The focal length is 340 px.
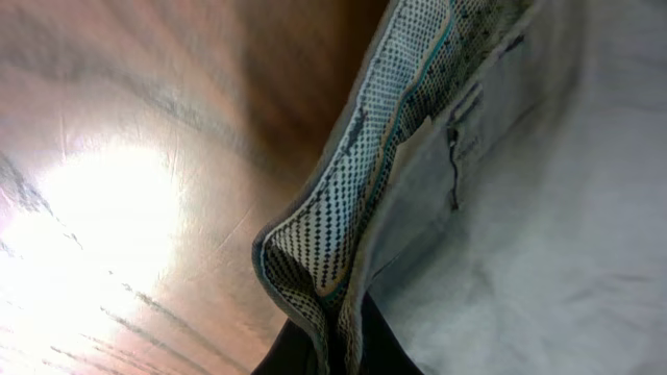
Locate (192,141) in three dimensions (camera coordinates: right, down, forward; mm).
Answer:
(-47, -15, 111)

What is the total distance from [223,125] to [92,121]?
0.038m

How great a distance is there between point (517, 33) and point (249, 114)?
10.1 cm

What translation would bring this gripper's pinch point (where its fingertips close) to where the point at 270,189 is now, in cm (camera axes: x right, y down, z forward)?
(-2.3, -3.3, 2.9)

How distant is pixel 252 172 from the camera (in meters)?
0.120

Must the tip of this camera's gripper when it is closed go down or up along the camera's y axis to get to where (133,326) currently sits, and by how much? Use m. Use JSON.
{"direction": "down", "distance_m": 0.021}

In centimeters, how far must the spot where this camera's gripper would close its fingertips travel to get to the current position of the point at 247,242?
4.9

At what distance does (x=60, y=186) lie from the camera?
0.106 metres

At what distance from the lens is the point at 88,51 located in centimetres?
9.4

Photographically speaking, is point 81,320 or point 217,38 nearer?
point 217,38

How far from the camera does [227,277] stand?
5.28 inches

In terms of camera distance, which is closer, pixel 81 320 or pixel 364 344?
pixel 364 344

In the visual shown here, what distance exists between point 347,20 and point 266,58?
0.029 meters

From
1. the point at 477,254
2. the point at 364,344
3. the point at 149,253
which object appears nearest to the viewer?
the point at 364,344

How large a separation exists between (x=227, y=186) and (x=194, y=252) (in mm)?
29

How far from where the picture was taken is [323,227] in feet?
0.289

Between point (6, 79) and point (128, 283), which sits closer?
point (6, 79)

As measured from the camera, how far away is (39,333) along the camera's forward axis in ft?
0.405

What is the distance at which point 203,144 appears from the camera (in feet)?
0.368

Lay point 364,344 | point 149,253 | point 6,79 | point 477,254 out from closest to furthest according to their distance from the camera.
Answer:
point 364,344, point 6,79, point 149,253, point 477,254

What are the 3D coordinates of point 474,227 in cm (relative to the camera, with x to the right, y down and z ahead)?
(6.2, 1.8, 15.2)

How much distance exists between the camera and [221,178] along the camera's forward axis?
0.118 m

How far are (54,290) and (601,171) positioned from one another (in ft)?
0.758

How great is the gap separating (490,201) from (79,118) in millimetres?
156

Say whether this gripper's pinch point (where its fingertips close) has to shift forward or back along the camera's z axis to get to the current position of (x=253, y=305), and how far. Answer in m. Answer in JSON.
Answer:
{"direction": "forward", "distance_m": 0.047}

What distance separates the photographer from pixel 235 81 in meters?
0.107

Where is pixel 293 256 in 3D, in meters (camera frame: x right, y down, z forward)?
(-0.011, 0.018, 0.089)
